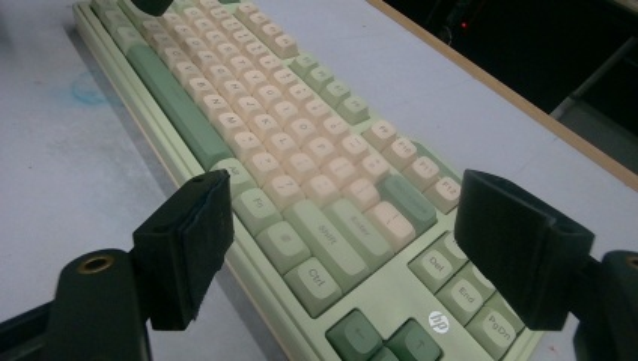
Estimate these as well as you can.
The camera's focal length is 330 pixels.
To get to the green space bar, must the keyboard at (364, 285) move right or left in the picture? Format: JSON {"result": "left"}
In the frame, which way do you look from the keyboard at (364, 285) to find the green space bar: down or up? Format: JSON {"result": "up"}
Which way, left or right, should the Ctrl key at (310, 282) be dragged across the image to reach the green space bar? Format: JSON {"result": "left"}
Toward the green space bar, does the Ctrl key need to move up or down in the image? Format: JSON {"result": "up"}
